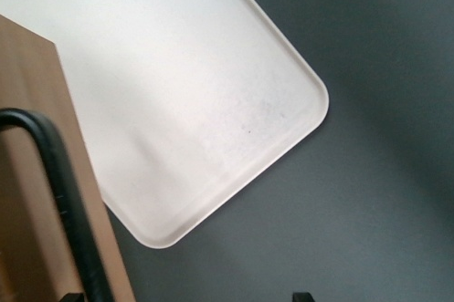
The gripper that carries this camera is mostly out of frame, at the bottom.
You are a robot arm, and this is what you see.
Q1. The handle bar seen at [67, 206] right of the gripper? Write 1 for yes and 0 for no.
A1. 0

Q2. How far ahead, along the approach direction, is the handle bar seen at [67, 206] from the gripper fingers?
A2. 0.8 centimeters

